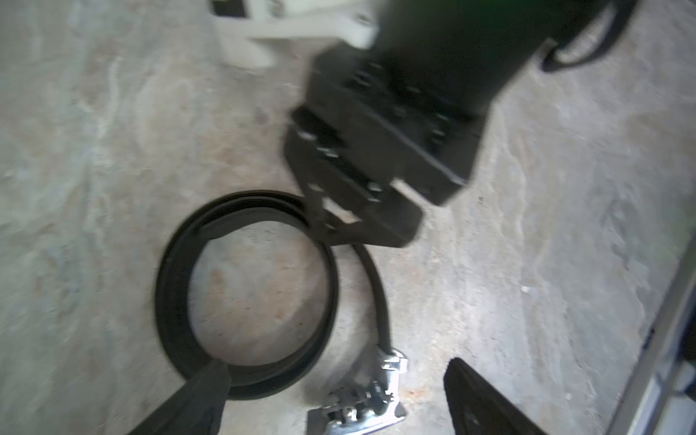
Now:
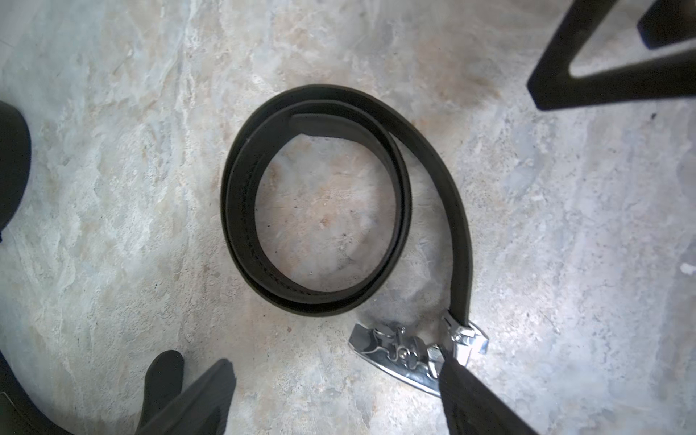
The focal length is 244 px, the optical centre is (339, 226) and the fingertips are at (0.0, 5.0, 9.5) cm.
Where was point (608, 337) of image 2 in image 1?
[502, 349]
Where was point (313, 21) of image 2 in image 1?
[238, 142]
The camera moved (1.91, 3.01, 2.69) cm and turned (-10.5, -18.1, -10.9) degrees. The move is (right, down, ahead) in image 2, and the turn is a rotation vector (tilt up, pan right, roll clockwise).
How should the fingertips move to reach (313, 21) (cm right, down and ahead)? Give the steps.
Match in image 1: (238, 142)
Lens distortion: small, but non-square pixels can throw off triangulation
Depth ≈ 19.8 cm
Right of the camera ≈ -2.1 cm
Down from the camera ≈ -15.6 cm
Offset = (right, down, depth) − fingertips = (-2.1, -15.6, 19.8) − (0.0, 5.0, 9.5) = (-2.1, -20.6, 10.3) cm
Would closing now pinch that exact spot? no
